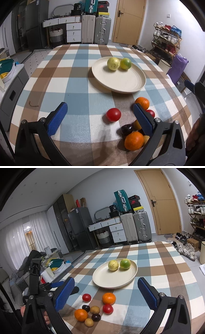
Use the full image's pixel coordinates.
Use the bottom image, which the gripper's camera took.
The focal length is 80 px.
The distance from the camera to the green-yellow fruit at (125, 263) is 0.330 m.
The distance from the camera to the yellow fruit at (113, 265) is 0.348 m.
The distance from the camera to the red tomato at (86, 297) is 0.240 m.
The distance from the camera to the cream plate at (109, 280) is 0.321 m.
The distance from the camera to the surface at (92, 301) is 0.244 m.
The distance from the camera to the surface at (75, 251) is 3.420 m.
